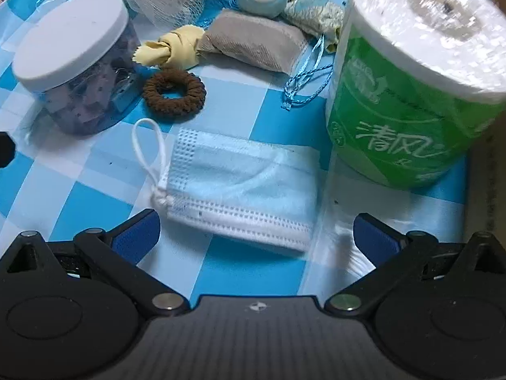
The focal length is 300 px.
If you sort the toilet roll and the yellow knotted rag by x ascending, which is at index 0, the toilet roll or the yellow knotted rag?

The yellow knotted rag.

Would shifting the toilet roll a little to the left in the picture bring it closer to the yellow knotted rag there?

Yes.

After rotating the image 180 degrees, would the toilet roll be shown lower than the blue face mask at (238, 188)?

Yes.

